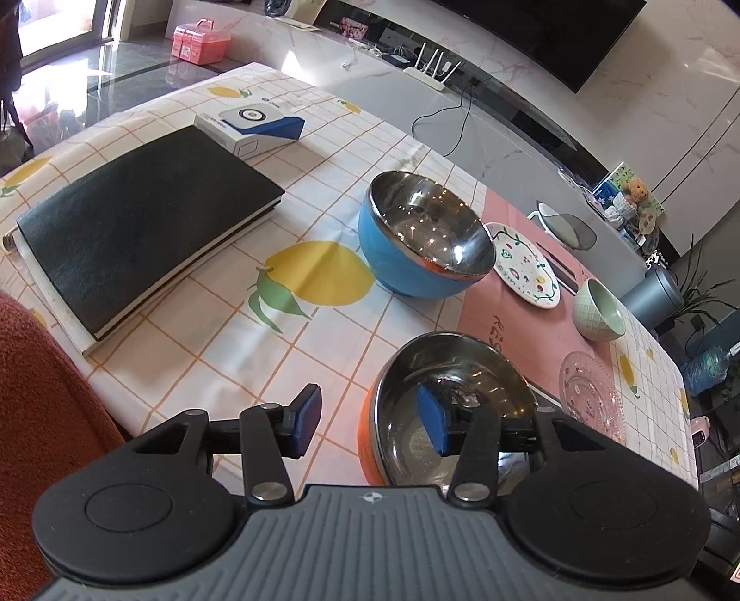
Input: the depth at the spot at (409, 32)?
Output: Around 125.6 cm.
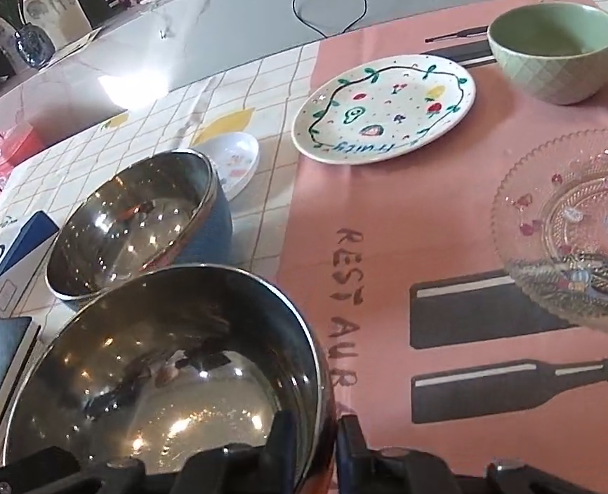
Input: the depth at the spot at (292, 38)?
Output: Around 150.7 cm.
